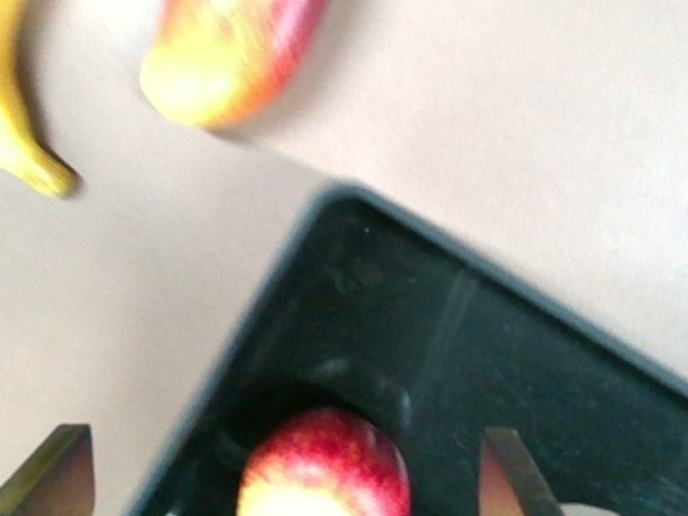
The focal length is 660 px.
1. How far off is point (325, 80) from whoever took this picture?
0.304 m from the camera.
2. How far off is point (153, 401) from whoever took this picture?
0.344 m from the camera.
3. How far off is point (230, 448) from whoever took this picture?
0.342 m from the camera.
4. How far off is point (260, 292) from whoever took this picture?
0.325 m from the camera.
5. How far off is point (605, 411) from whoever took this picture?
0.313 m from the camera.
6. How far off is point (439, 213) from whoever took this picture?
0.309 m from the camera.
